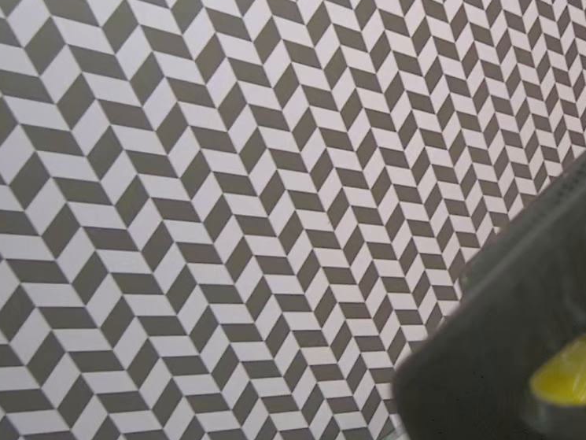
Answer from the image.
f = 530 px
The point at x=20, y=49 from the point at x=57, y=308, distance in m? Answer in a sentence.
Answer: I get 0.180m.
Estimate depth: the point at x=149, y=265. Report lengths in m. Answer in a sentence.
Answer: I'd say 0.507m.
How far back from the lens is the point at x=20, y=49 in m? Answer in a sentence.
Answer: It's 0.457m away.
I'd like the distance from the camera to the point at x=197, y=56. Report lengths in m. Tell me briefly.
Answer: 0.483m from the camera.
